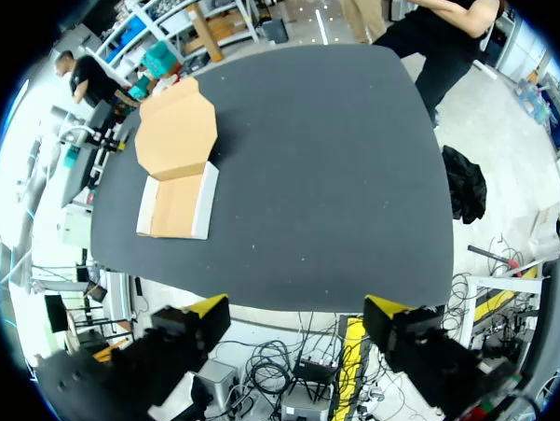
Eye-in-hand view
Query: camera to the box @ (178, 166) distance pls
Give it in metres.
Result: The camera depth at the box @ (178, 166) is 0.371 meters.
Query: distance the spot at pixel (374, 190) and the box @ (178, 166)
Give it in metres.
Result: The straight-line distance between the spot at pixel (374, 190) and the box @ (178, 166) is 0.382 meters.
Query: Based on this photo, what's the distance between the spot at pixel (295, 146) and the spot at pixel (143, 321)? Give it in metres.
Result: A straight line from the spot at pixel (295, 146) to the spot at pixel (143, 321) would be 1.963 meters long.
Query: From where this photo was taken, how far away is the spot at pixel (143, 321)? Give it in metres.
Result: In this image, the depth of the spot at pixel (143, 321) is roughly 1.266 meters.
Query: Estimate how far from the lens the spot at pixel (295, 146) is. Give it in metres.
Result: Looking through the camera, the spot at pixel (295, 146) is about 0.349 meters away.
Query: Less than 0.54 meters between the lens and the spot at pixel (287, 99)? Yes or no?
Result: yes
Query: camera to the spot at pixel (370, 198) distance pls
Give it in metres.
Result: From the lens, the spot at pixel (370, 198) is about 0.289 meters away.
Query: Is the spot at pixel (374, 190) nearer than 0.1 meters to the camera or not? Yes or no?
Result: no
